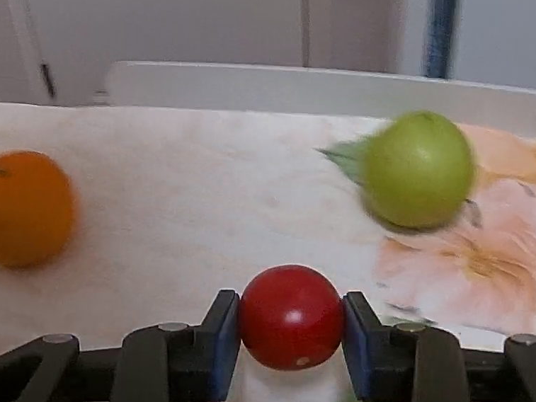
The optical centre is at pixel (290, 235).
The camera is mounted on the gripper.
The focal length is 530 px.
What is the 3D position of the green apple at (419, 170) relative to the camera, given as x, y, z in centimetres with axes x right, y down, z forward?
[5.5, -0.6, 21.9]
